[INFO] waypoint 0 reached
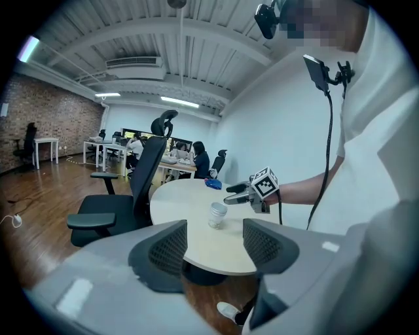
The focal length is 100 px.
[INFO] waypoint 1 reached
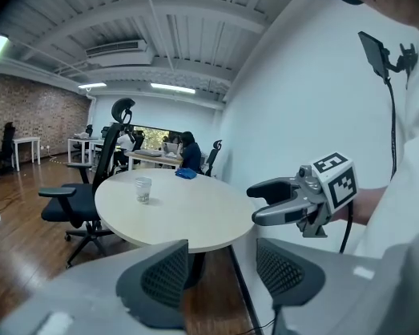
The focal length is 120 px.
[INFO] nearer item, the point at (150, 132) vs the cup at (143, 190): cup at (143, 190)
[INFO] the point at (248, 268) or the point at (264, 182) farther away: point at (248, 268)
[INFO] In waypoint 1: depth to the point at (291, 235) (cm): 48
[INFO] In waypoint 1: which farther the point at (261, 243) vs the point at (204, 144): point at (204, 144)
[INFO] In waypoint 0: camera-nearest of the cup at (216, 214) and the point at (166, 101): cup at (216, 214)
